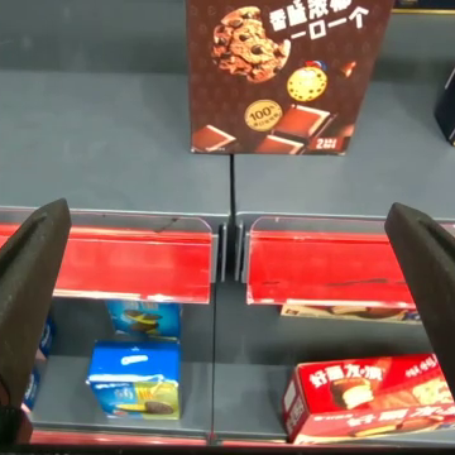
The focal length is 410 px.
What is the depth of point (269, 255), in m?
0.218
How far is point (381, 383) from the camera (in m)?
0.478
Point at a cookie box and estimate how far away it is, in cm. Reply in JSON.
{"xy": [286, 70], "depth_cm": 21.1}
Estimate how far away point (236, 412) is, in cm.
56.8
